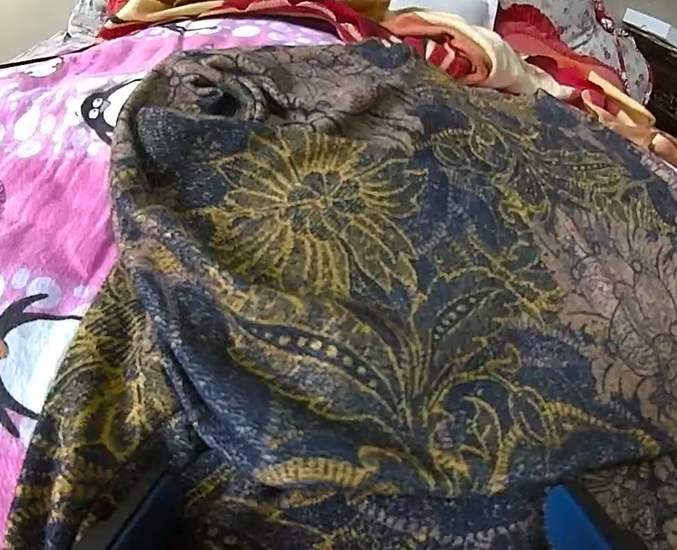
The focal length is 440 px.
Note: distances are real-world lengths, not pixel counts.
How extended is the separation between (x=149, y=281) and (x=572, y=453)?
5.53 inches

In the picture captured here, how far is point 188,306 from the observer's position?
11.9 centimetres

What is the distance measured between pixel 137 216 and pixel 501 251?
0.138 metres

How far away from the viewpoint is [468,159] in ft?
0.664

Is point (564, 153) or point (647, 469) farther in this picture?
point (564, 153)

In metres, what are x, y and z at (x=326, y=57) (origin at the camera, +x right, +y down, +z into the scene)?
(-0.008, -0.126, 0.230)

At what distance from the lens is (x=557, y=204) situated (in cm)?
19.7

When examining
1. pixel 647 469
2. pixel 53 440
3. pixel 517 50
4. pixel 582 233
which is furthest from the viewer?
pixel 517 50

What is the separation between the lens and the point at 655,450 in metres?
0.119

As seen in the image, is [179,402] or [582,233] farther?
[582,233]

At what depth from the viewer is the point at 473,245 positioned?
0.554 feet

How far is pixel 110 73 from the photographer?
0.695 feet

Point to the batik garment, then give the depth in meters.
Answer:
(382, 295), 0.145 meters

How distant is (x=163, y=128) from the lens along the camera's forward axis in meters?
0.159

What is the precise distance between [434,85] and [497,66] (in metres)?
0.119

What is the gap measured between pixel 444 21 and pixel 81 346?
349 mm

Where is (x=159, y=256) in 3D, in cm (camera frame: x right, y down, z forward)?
(-5.6, -0.7, 12.9)

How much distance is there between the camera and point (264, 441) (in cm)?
9.1
